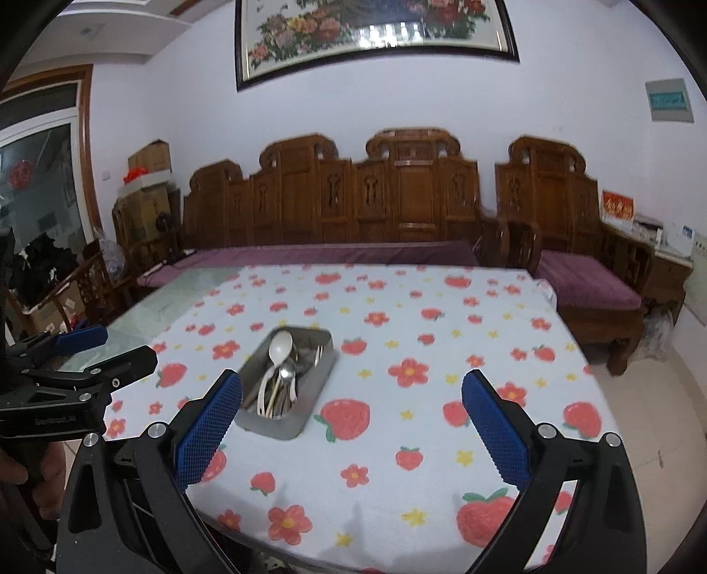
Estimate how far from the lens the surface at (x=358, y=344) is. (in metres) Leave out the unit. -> 0.53
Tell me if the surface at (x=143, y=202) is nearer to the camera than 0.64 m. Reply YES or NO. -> NO
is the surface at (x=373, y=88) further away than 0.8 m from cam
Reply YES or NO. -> YES
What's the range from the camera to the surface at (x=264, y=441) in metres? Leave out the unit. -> 0.34
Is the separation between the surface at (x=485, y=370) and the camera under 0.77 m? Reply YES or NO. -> YES
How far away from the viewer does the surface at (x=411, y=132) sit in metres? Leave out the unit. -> 1.27
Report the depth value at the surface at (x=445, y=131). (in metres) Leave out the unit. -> 1.21
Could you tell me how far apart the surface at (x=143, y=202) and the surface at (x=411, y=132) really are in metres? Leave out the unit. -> 1.92
